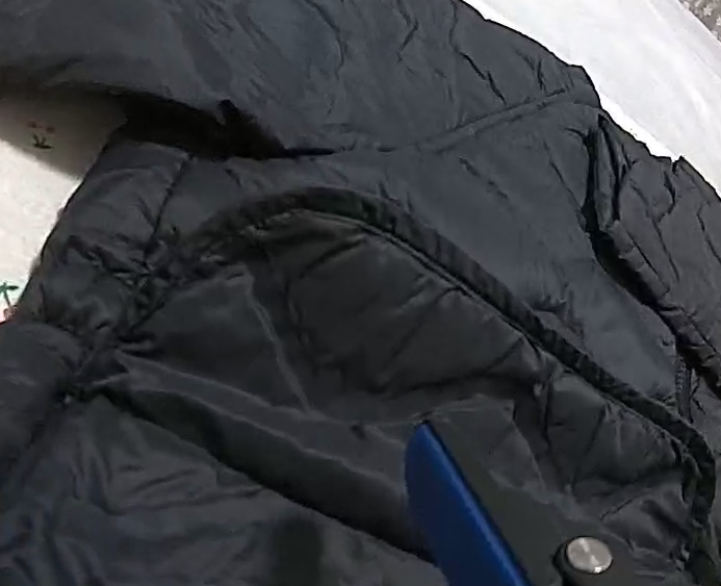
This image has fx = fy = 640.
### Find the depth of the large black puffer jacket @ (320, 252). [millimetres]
162 mm

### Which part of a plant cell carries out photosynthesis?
The chloroplast

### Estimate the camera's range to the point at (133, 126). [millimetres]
202 mm

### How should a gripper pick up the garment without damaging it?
It should gently pinch a thick fold of the fabric and lift slowly, so that the material doesn't snag or tear.

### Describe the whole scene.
A dark, padded garment is spread out in loose folds over a pale surface, filling most of the view. Part of a blue and dark gripper with a round metal fastener reaches in from the bottom edge.

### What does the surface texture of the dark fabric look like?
It is smooth and slightly shiny, with many wrinkles and puckers along the seams.

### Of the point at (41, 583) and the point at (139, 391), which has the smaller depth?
the point at (41, 583)

